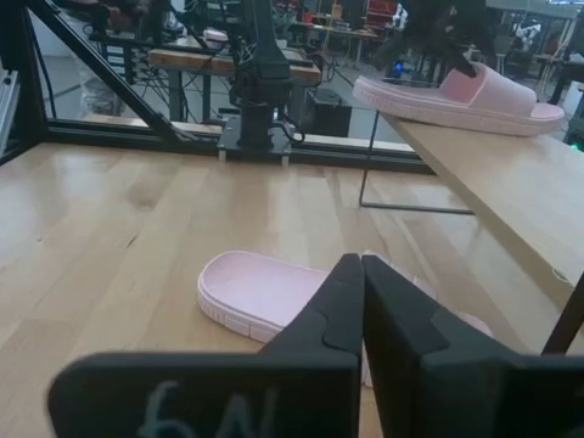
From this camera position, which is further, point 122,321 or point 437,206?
point 437,206

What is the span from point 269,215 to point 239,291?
0.660ft

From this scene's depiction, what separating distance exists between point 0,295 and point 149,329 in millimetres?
136

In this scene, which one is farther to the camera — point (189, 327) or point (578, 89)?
point (578, 89)

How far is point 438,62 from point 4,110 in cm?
62.6

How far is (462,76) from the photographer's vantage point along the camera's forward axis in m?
0.46

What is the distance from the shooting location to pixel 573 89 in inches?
136.00

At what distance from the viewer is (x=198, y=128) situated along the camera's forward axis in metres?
0.76

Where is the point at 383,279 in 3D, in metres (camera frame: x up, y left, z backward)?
(-0.014, -0.021, -0.088)

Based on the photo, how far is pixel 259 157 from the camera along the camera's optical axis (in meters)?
0.70

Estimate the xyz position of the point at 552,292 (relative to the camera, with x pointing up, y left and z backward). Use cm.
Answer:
(-3.6, -12.8, -18.5)

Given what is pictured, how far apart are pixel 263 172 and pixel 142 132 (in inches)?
9.08

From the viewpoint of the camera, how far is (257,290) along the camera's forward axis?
34.8 cm

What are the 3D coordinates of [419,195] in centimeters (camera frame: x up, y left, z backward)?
(4.0, -21.2, -64.7)

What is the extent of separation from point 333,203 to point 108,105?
1.518 ft

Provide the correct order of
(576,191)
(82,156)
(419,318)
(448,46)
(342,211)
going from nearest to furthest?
1. (419,318)
2. (576,191)
3. (448,46)
4. (342,211)
5. (82,156)

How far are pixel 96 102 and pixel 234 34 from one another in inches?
11.35

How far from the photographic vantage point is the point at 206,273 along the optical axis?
0.36 m

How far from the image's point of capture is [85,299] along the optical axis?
359 millimetres

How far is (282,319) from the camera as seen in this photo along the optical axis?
1.037ft

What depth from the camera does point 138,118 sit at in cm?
74.0

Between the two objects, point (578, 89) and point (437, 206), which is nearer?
point (437, 206)

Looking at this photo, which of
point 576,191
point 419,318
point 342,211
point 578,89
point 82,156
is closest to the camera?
point 419,318
